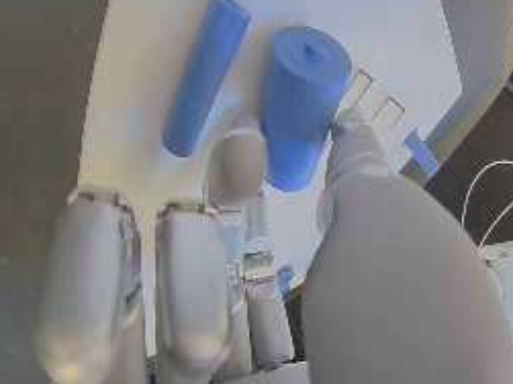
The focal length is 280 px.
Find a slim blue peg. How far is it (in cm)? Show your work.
Position in the image: (207, 74)
Opposite edges: (173, 154), (233, 0)
Apparent span = sqrt((233 - 173)**2 + (154 - 0)**2) = 165 px
Real span ~ 4.9 cm
Distance = focal length * real span / apparent span = 280 * 4.9 / 165 = 8.3 cm
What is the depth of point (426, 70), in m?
0.220
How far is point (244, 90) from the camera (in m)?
0.119
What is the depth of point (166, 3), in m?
0.073
